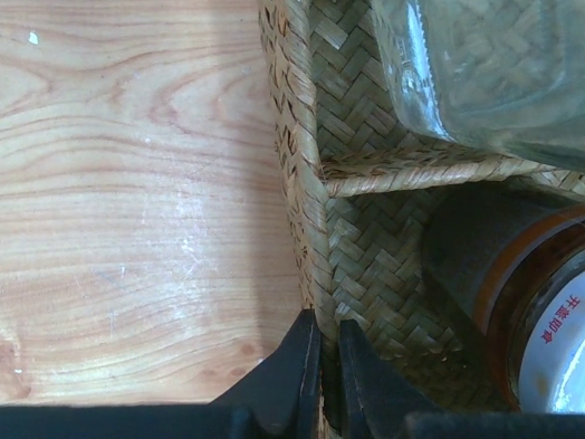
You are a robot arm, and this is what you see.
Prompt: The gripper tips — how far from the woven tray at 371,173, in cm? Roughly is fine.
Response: 5

